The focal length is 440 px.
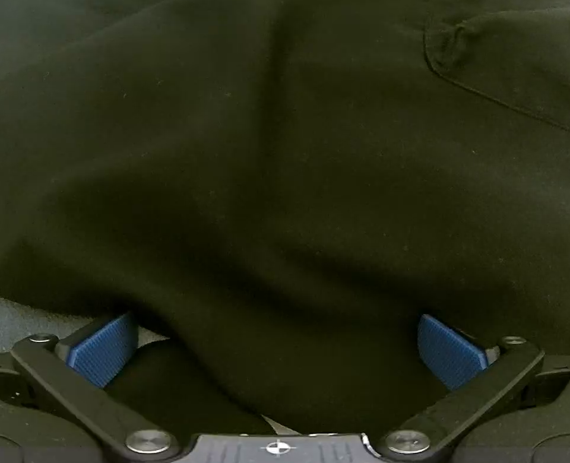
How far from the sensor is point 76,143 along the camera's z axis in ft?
0.53

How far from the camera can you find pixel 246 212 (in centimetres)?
15.7

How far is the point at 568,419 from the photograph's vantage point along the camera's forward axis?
57mm

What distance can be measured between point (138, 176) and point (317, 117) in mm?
73

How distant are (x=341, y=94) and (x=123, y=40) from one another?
3.88 inches

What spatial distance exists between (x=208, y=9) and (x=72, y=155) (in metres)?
0.09

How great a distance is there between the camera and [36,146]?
161mm

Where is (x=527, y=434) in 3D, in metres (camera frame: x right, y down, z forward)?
(0.038, 0.032, 0.056)

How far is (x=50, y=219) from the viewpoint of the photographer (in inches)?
5.87

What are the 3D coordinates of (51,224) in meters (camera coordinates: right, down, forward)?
(-0.087, -0.002, 0.149)

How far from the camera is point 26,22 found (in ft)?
0.61

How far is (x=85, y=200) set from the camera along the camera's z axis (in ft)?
0.49

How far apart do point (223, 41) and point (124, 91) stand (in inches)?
1.87

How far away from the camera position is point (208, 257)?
0.501 ft

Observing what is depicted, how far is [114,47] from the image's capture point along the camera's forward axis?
6.72 inches

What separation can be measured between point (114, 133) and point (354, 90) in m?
0.10

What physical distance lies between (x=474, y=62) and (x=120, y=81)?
15.8 cm

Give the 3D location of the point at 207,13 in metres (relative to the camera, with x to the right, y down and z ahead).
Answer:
(-0.035, -0.098, 0.181)
